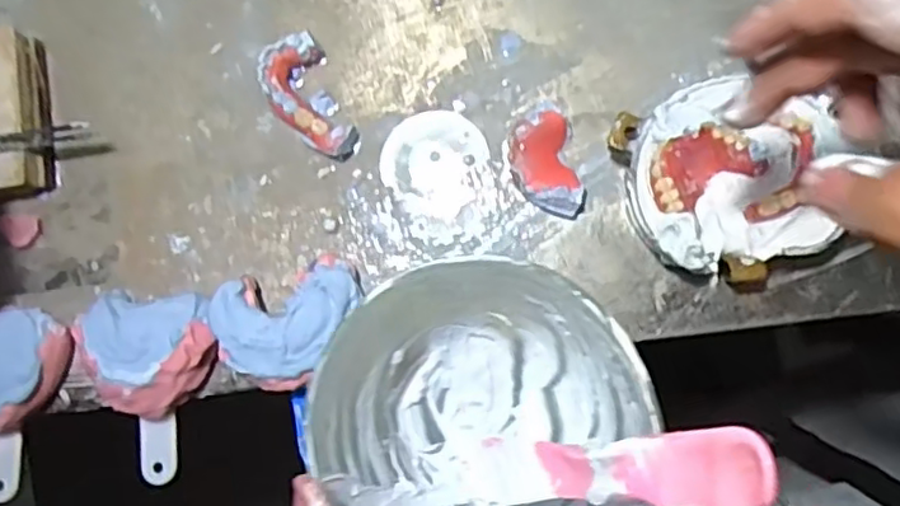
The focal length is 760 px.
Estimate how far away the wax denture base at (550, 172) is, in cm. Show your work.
Edge pixels: (540, 108), (568, 219)
Physical size ≈ 6.0 cm
Apparent size = sqrt((568 - 540)^2 + (219 - 108)^2) = 114 px
Depth = focal length * physical size / apparent size = 760 * 6.0 / 114 = 40.0 cm
